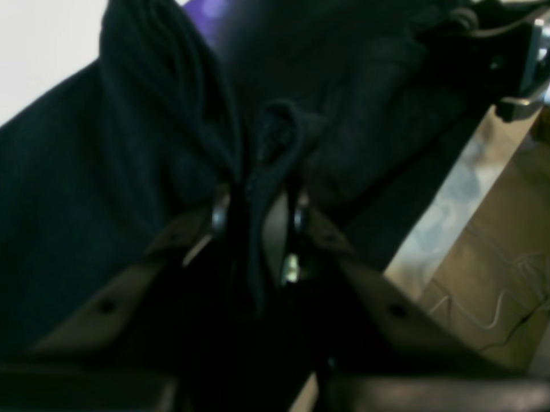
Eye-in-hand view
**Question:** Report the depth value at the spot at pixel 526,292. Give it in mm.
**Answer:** 1453 mm

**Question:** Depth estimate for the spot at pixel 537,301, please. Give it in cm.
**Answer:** 146.5 cm

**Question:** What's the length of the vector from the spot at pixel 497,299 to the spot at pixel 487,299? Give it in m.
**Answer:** 0.058 m

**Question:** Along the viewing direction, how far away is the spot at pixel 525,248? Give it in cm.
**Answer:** 150.2 cm

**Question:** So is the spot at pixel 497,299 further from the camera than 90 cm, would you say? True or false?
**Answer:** true

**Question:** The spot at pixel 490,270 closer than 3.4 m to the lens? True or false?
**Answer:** true

